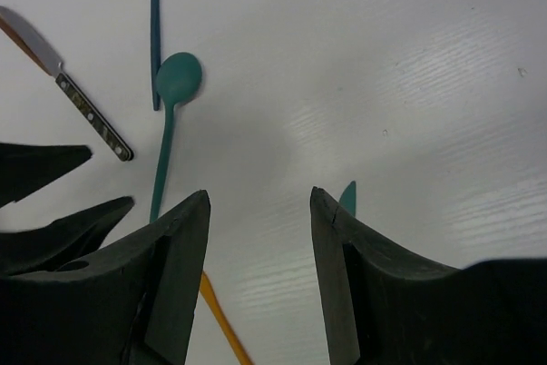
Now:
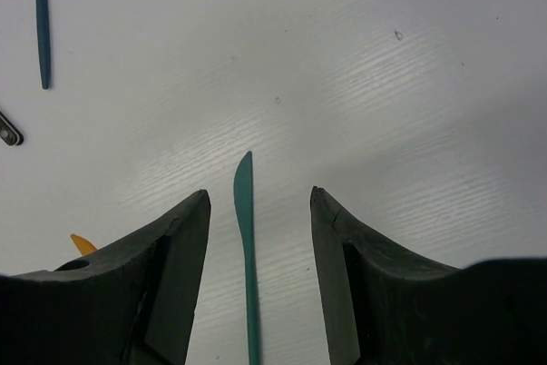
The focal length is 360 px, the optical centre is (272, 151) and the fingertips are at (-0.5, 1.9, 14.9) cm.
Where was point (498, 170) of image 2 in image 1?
out of view
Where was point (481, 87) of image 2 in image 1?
out of view
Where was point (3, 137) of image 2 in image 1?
[117, 153]
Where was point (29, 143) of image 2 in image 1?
[139, 160]
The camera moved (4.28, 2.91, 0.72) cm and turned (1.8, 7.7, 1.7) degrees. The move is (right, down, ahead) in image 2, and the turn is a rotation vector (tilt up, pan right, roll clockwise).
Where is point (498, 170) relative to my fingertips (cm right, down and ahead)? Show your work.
Same point in image 1: out of view, so can't triangulate
Depth ~ 22.9 cm
Right of the camera ~ 14.6 cm
Down from the camera ~ 1.2 cm
From the fingertips = (right, down, depth) - fingertips = (14.6, 1.2, 22.9) - (-0.5, 1.9, 14.9) = (15.1, -0.7, 8.0) cm
Between the fingers? no
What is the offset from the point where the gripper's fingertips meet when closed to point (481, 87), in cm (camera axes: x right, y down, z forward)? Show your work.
Same point in image 1: out of view, so can't triangulate
Depth ~ 22.8 cm
Right of the camera ~ 13.4 cm
Down from the camera ~ -4.1 cm
From the fingertips = (right, down, depth) - fingertips = (13.4, -4.1, 22.8) - (-0.5, 1.9, 14.9) = (13.9, -6.0, 7.9) cm
Between the fingers? no
